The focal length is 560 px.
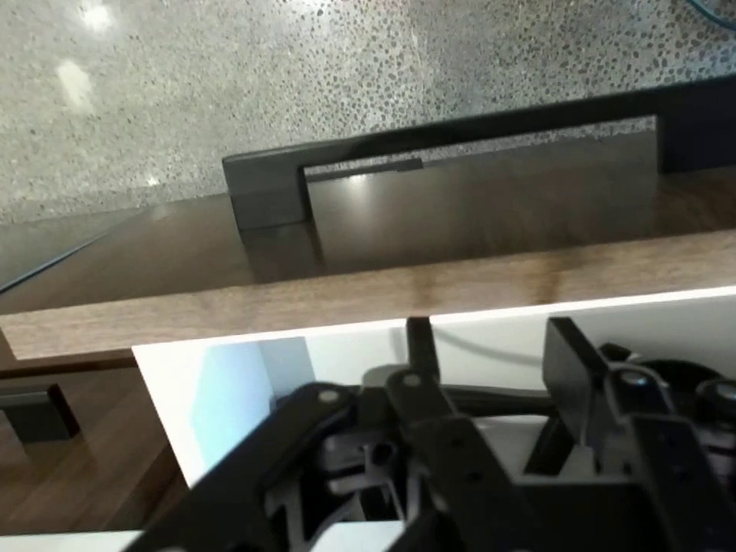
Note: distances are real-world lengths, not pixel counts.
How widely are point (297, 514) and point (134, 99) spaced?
1.09m

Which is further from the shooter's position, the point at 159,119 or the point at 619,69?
the point at 159,119

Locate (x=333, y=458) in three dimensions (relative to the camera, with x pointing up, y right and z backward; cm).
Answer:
(-3.7, -0.7, -11.4)

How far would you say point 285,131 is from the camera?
39.84 inches

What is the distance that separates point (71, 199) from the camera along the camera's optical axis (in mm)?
1148

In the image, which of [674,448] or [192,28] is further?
[192,28]

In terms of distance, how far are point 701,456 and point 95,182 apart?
3.961 feet

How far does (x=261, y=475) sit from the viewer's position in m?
0.09

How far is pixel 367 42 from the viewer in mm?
925

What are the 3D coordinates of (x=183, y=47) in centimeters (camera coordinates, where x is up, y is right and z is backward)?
(39.6, -31.8, -99.0)

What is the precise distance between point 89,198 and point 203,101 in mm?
326

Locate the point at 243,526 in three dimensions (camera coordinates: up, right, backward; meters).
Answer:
(-0.037, -0.018, -0.084)

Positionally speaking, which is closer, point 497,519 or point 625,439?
point 497,519

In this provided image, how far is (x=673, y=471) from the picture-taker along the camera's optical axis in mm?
86

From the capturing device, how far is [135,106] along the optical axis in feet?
3.44

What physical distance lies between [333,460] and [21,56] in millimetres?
1209

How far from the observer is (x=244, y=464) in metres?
0.10

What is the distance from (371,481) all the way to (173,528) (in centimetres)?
4.8

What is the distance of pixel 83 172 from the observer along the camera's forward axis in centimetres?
112.1

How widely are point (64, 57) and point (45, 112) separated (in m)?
0.12

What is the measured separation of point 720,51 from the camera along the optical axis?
835mm

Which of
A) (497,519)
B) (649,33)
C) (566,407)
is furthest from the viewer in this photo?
(649,33)

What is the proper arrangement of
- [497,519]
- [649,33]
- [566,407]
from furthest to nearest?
[649,33] → [566,407] → [497,519]
